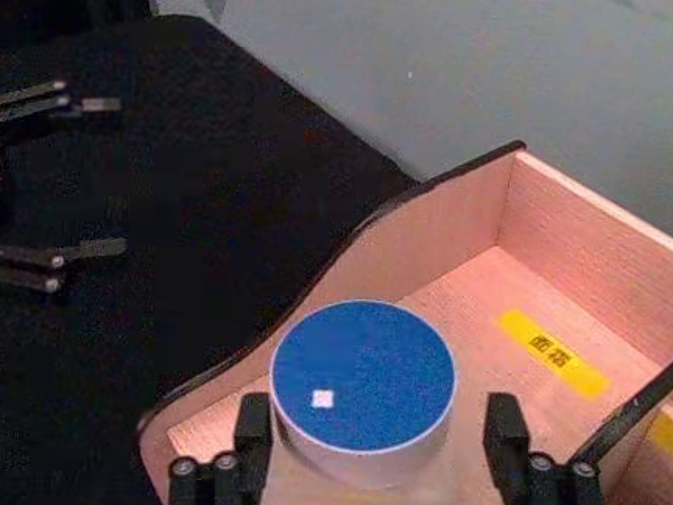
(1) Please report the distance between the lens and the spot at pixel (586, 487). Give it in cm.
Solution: 13.0 cm
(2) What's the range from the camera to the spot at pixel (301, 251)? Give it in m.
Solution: 0.423 m
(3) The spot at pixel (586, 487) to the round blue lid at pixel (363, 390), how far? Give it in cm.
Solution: 5.3 cm
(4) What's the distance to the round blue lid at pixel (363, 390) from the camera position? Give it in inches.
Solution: 6.0 in
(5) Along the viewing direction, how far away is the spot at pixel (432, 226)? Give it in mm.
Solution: 256 mm
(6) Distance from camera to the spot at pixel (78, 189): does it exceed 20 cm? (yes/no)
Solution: yes
